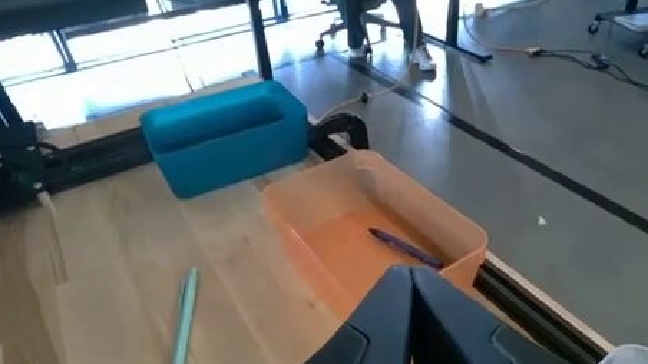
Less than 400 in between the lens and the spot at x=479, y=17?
yes
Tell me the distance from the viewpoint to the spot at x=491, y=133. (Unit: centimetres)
230.4 cm
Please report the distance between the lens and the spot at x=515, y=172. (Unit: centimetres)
200.3 cm
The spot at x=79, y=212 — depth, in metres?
0.567 m
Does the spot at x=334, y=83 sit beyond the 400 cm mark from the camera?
no
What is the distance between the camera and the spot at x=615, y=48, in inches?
119.1 in
